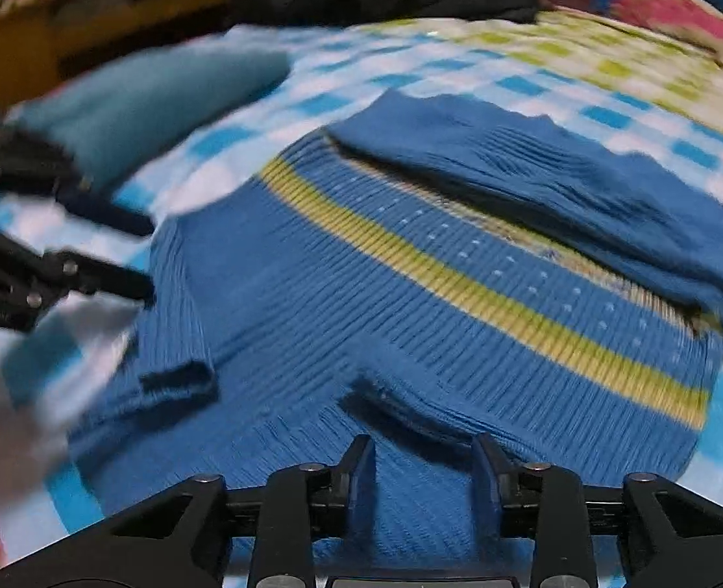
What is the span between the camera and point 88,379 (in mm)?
237

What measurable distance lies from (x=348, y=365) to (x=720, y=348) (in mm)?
191

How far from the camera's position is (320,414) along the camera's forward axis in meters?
0.205

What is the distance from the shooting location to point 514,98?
1.616 ft

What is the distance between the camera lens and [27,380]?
0.770ft

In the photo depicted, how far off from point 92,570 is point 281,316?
0.663ft

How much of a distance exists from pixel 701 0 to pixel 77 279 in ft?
6.507

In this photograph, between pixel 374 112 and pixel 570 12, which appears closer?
pixel 374 112

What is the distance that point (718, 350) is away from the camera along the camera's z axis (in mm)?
198

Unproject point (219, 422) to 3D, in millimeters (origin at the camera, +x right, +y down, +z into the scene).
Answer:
(-65, 56, 205)

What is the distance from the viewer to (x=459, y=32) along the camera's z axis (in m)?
0.732

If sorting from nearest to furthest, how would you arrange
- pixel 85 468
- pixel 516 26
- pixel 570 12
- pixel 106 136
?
pixel 85 468 → pixel 106 136 → pixel 516 26 → pixel 570 12

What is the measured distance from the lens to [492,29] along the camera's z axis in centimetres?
77.9

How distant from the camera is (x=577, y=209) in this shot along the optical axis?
0.867 ft

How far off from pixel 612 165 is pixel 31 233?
1.619ft

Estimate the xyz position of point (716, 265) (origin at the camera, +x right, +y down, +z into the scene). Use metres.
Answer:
(0.196, -0.020, 0.218)

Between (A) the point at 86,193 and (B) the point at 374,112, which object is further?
(B) the point at 374,112

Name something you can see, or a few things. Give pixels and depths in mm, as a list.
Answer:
- teal cloth [151,95]: 398 mm
